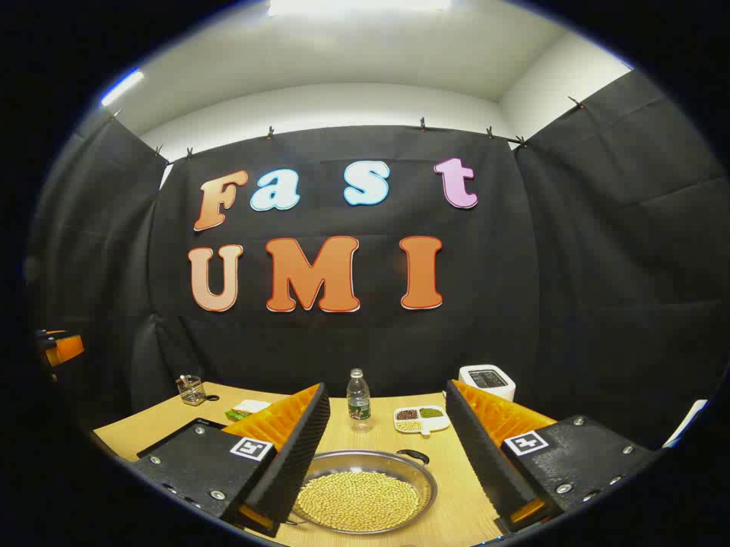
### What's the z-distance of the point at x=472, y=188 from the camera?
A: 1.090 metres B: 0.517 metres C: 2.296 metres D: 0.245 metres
A

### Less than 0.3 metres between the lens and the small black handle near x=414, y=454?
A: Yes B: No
B

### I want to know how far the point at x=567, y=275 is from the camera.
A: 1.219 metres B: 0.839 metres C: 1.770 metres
B

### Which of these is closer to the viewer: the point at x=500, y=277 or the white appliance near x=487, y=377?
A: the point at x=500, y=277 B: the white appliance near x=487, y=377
B

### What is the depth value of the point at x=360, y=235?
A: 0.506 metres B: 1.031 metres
B

